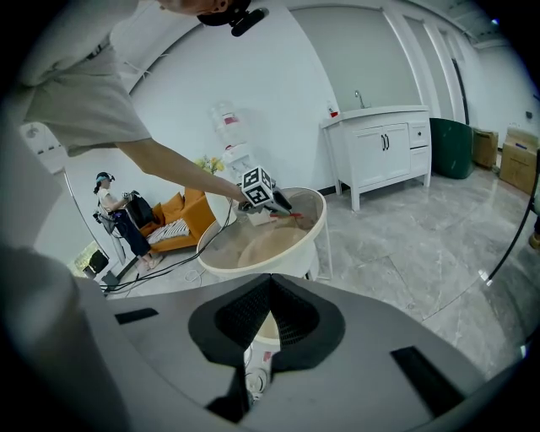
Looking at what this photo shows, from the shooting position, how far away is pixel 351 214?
996 millimetres

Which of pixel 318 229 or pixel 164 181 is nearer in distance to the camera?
pixel 318 229

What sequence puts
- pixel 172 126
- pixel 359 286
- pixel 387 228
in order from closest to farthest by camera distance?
pixel 359 286, pixel 387 228, pixel 172 126

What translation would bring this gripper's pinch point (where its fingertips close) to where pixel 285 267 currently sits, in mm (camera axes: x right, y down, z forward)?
(71, 216, 466)

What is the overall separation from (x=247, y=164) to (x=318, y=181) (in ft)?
2.690

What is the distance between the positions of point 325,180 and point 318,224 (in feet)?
3.920

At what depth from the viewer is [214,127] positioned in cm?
105.2

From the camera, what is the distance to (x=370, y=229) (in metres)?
0.776

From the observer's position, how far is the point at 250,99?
1069 mm

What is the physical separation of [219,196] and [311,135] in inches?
45.45

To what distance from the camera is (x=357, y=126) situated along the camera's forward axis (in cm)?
71.4

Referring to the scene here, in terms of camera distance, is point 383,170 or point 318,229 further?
point 383,170

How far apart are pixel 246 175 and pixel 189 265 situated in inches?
53.49

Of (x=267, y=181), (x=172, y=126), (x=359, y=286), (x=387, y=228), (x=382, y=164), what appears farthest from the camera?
(x=172, y=126)

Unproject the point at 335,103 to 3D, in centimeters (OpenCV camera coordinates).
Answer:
(64.5, -109.2, 99.0)

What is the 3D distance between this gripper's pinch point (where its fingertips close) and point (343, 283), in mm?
669

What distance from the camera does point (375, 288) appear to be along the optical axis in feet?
1.496

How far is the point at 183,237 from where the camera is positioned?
1118 millimetres

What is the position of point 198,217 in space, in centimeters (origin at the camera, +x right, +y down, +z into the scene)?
(-71.9, 6.7, 114.9)

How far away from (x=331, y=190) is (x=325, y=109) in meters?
0.897

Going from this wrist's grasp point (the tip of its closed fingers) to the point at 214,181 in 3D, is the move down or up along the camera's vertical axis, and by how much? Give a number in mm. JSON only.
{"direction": "up", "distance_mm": 126}

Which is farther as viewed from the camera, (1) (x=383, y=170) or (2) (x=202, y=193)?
(2) (x=202, y=193)

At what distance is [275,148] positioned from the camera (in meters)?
1.291

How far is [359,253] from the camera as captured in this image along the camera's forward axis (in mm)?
663

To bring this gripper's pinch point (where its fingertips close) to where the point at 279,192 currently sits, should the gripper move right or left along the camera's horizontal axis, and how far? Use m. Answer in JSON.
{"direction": "right", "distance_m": 0.033}

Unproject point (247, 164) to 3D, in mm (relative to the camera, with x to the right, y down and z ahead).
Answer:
(-224, -419, 1123)

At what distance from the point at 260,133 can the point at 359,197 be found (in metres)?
1.236
